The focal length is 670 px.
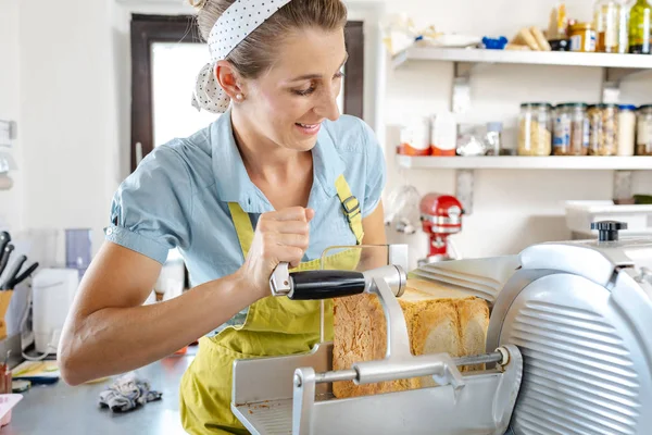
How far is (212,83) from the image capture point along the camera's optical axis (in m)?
1.30

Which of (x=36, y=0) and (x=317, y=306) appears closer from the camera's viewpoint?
(x=317, y=306)

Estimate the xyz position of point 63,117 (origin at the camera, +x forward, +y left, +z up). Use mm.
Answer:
(2365, 921, 349)

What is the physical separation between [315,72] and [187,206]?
0.32m

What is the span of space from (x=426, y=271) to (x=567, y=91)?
195cm

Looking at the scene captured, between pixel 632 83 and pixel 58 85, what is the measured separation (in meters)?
2.18

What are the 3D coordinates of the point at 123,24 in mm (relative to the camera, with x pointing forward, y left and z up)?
(2498, 751, 715)

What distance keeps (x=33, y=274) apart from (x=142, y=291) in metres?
1.42

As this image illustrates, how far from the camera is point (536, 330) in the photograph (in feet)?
2.58

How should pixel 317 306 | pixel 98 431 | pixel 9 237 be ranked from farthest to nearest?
pixel 9 237 → pixel 98 431 → pixel 317 306

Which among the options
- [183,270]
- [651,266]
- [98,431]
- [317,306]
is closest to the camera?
[651,266]

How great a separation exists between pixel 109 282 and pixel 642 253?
0.75 meters

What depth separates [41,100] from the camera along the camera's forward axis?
2.35m

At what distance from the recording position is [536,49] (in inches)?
93.1

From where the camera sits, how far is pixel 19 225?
2.34 meters

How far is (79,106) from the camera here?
7.79 feet

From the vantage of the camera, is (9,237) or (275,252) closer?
(275,252)

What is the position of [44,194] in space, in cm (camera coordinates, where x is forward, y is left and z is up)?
(238, 99, 8)

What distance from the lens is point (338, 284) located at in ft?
2.50

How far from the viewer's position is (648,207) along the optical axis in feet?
7.59

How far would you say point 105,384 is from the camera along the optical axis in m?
1.93

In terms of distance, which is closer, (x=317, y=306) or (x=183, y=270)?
(x=317, y=306)

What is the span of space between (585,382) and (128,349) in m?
0.63
